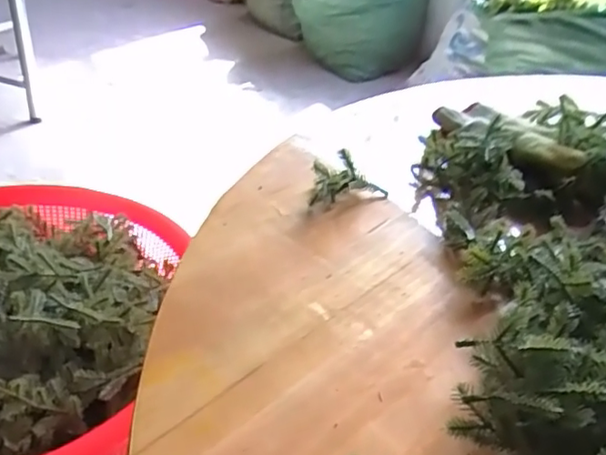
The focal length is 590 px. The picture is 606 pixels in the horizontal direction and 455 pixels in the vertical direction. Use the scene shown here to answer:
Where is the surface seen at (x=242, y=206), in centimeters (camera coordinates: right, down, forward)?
(-5.2, -1.8, 50.1)

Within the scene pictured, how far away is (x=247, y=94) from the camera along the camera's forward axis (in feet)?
7.956

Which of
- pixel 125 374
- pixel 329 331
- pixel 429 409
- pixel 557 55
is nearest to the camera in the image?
pixel 429 409

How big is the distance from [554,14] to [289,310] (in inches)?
74.65

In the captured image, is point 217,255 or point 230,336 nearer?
point 230,336

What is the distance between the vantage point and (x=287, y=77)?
8.605 ft

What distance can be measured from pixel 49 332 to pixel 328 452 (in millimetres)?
311

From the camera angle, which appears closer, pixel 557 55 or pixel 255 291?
pixel 255 291

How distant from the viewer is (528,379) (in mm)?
298

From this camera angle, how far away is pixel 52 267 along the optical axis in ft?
1.817

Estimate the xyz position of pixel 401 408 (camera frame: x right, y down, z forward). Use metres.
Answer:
(0.057, 0.104, 0.338)

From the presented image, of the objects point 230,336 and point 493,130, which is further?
point 493,130

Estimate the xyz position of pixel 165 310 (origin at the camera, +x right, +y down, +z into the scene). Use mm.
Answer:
(-91, 55, 389)

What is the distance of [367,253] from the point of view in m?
0.457

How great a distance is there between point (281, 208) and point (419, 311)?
152mm

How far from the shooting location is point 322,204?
49.9 cm

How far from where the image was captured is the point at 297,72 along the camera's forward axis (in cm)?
277.6

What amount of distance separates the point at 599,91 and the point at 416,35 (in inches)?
77.11

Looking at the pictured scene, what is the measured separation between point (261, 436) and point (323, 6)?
2.496 m

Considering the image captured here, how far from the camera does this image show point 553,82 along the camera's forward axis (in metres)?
0.813

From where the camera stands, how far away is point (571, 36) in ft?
6.232

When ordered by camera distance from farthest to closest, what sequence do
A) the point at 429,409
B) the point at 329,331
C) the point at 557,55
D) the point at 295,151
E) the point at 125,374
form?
the point at 557,55, the point at 295,151, the point at 125,374, the point at 329,331, the point at 429,409

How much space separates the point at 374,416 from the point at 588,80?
2.235 ft
